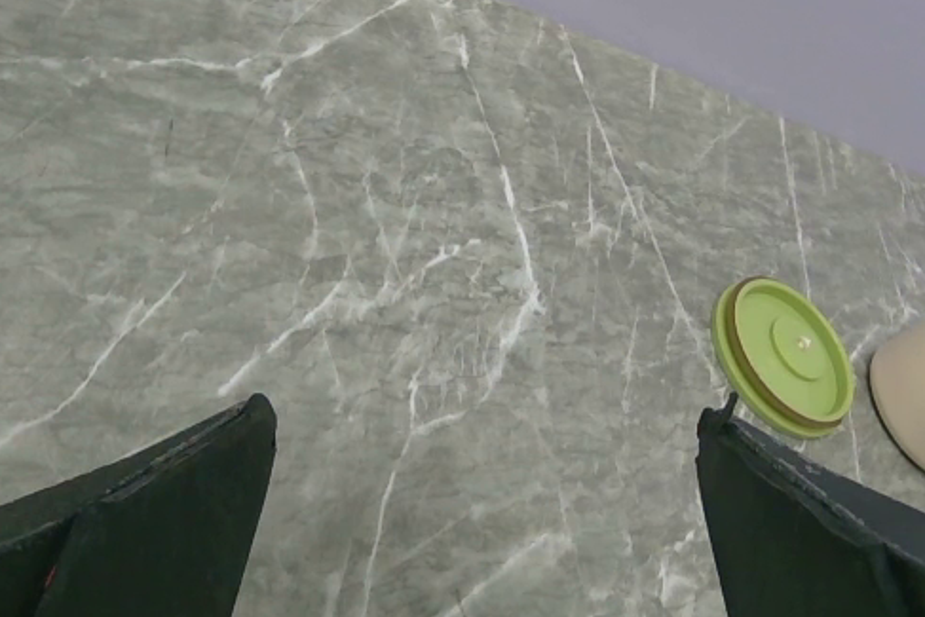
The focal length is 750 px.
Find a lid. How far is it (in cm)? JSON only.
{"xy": [783, 355], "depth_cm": 48.0}
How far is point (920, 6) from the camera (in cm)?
59.9
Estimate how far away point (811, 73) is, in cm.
64.8
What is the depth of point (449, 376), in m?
0.358
